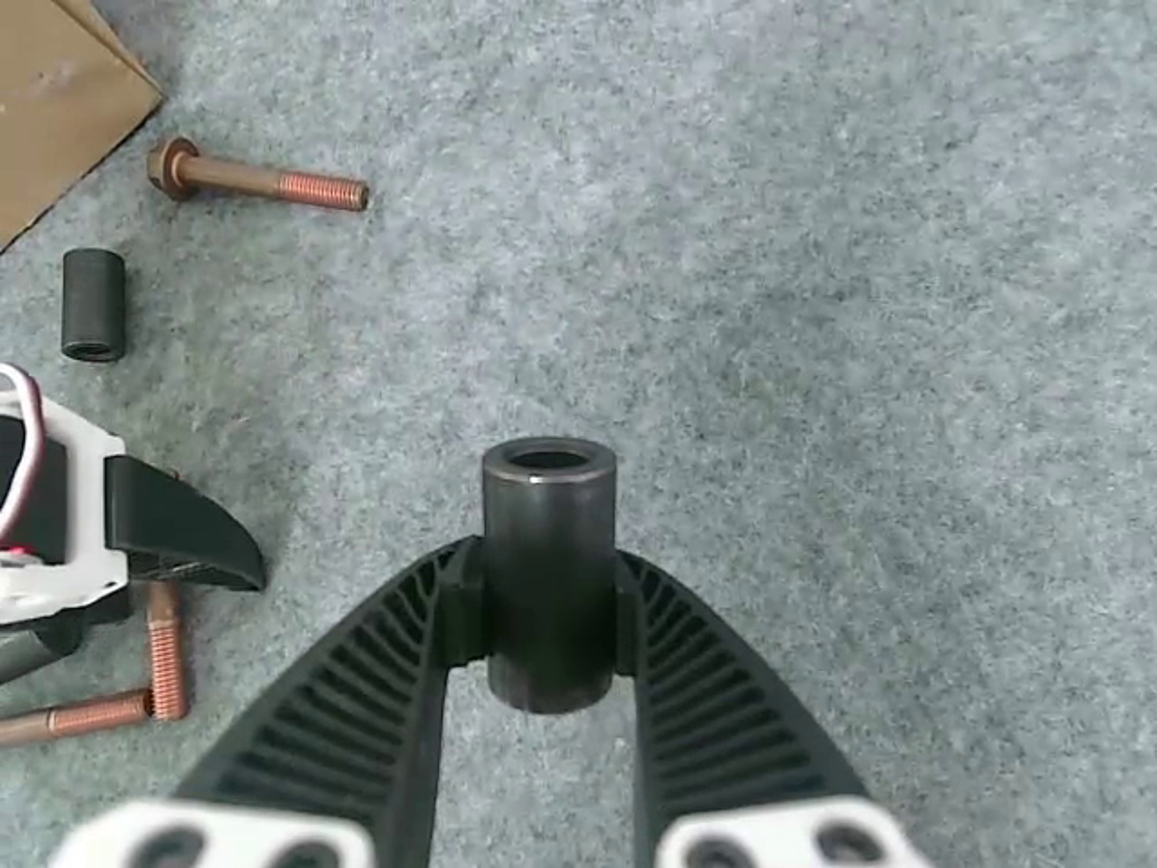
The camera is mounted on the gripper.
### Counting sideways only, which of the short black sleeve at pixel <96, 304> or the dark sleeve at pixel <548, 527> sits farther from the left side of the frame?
the dark sleeve

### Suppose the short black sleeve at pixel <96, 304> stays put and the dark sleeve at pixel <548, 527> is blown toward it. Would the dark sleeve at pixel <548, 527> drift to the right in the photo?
no

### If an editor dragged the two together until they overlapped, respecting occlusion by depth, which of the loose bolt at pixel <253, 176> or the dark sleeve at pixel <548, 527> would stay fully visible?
the dark sleeve

